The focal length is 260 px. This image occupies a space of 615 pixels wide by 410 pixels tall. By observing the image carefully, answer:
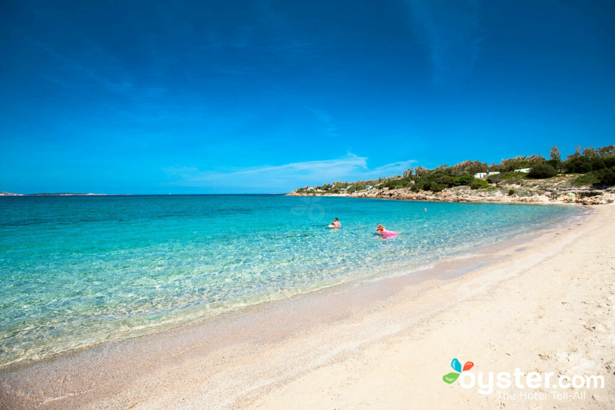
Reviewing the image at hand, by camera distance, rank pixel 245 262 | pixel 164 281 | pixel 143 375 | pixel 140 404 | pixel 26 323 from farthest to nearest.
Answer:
pixel 245 262 > pixel 164 281 > pixel 26 323 > pixel 143 375 > pixel 140 404

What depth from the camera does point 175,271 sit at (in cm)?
1037

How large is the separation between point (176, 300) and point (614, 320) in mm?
10242

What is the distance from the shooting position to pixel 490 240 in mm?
15727

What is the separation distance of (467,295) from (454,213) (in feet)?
106

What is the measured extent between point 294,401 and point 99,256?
14.0 m

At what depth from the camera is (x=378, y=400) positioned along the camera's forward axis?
3.39 metres

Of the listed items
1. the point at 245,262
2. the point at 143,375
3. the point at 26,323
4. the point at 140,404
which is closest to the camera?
the point at 140,404

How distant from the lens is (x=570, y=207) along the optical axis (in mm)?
39031

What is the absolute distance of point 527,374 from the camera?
380 centimetres

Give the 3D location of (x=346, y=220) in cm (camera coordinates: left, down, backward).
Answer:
(-480, 183, -3145)

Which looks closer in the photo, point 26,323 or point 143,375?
point 143,375

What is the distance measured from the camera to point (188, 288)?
27.8 feet

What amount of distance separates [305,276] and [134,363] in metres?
5.91

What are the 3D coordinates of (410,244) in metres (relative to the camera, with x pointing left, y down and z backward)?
(-6.09, 2.35, -15.24)

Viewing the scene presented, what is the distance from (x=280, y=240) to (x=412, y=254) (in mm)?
8545

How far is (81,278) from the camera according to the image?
948cm

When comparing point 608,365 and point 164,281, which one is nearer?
point 608,365

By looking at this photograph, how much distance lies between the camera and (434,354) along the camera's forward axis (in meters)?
4.34

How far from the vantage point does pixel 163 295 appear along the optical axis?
26.0 ft

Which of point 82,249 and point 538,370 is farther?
point 82,249

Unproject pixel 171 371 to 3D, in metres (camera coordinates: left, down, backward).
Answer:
(2.25, 2.76, -4.27)

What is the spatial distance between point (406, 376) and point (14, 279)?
1334cm
